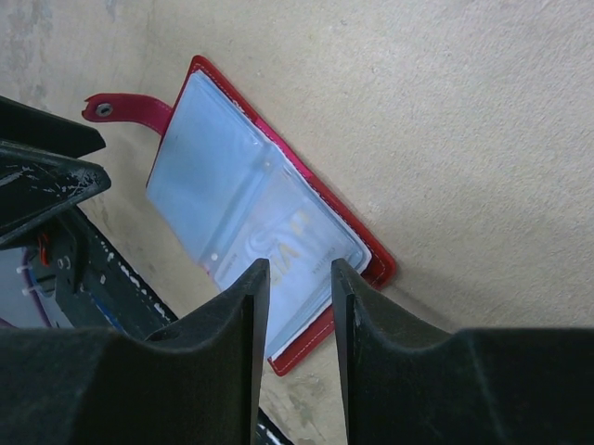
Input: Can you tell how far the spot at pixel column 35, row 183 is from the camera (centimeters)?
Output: 16.8
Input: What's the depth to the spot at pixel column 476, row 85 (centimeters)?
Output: 12.6
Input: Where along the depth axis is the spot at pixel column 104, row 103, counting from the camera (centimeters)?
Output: 20.5
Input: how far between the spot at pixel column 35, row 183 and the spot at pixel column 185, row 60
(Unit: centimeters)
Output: 10.5
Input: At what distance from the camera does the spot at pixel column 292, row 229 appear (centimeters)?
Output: 17.6
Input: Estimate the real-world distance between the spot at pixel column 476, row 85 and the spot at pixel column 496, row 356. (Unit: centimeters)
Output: 11.9
